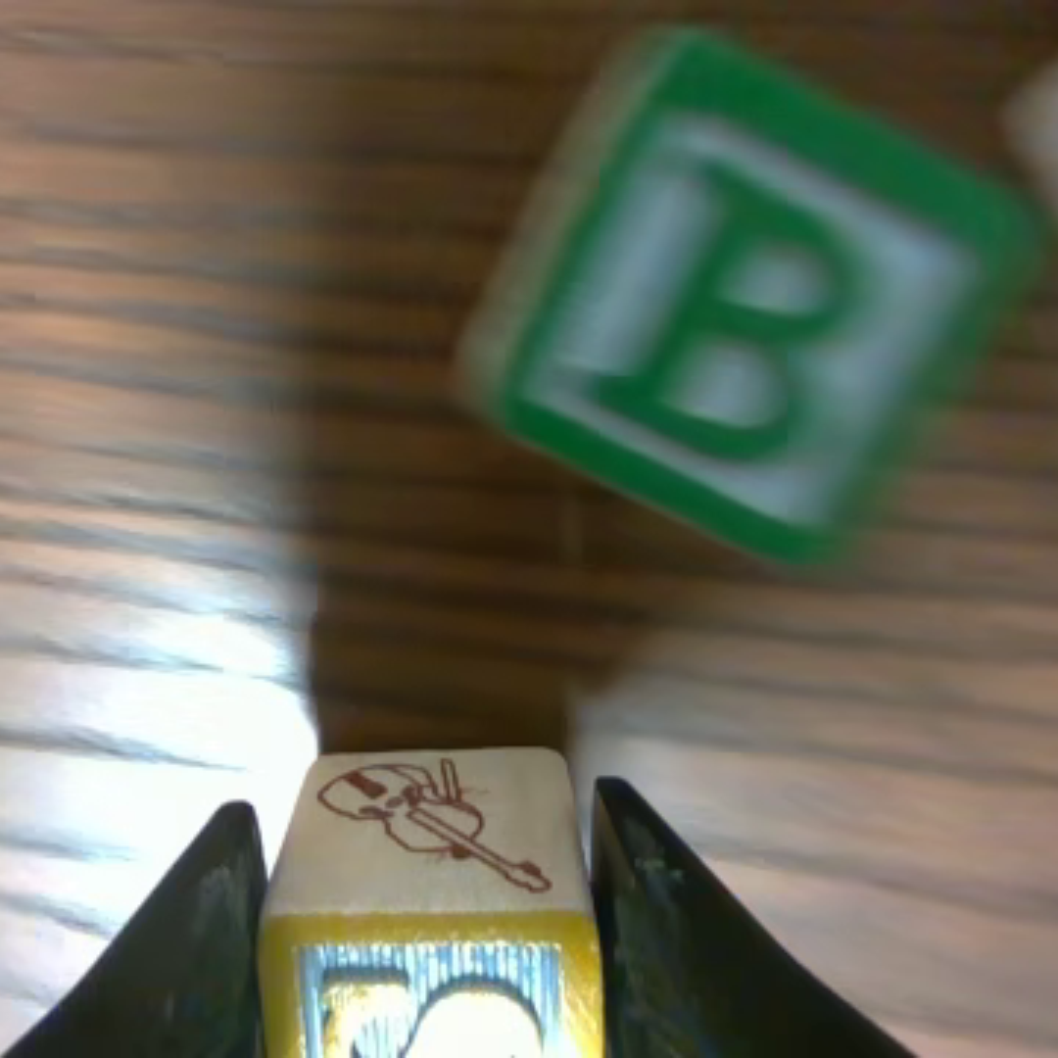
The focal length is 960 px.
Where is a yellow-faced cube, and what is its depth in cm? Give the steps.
Pixel: (427, 915)
Edge pixels: (265, 903), (589, 903)
Size in pixels = 589 - 265 = 324 px
Physical size: about 2.8 cm
Distance = focal length * physical size / size in pixels = 960 * 2.8 / 324 = 8.3 cm
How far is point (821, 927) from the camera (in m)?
0.115
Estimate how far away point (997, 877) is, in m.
0.112
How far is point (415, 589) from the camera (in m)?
0.107
